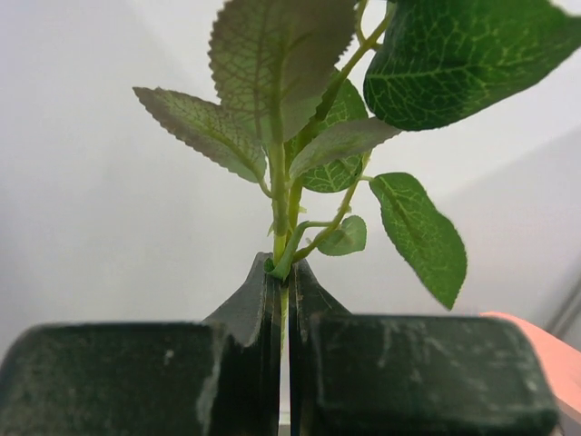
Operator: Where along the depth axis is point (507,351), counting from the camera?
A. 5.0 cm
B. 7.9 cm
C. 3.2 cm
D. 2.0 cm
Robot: C
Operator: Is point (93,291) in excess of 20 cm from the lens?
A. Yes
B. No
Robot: A
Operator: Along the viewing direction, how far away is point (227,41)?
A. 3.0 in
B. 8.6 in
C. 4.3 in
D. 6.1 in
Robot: A
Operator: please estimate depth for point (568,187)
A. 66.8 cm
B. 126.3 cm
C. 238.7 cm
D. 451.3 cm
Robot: A
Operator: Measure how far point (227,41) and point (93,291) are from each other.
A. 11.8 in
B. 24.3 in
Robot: B
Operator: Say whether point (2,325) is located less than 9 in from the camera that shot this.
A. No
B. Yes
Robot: A
